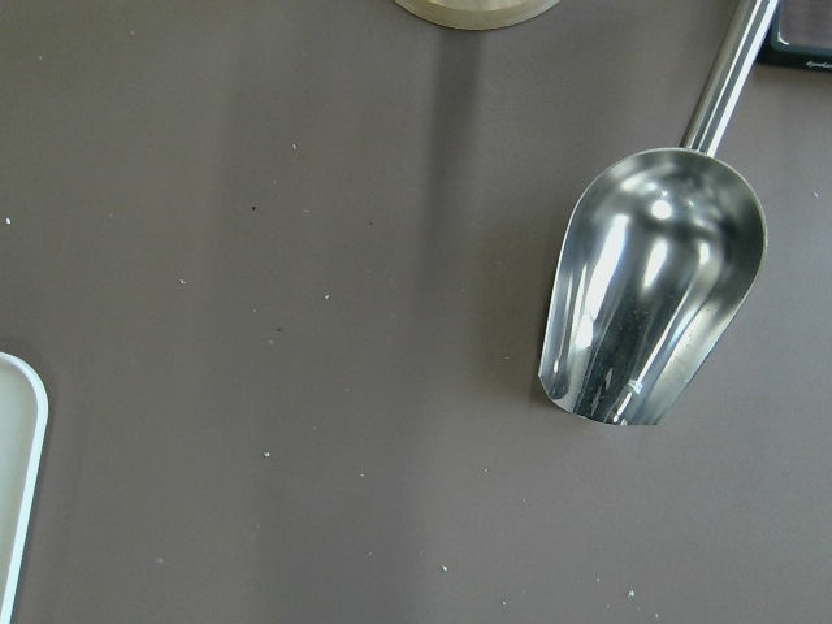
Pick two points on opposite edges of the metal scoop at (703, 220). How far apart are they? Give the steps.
Actual span ≈ 8.7 cm
Opposite edges: (604, 171), (764, 251)
Apparent span = √((764 − 604)² + (251 − 171)²) = 179 px
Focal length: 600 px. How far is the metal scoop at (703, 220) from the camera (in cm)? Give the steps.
Distance from the camera = focal length × actual span ÷ apparent span = 600 × 8.7 ÷ 179 = 29.2 cm
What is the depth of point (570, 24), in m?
0.353
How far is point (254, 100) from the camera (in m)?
0.358
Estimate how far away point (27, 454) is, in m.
0.343
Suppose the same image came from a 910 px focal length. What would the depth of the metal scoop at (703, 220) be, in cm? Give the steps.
Distance from the camera = focal length × actual span ÷ apparent span = 910 × 8.7 ÷ 179 = 44.2 cm
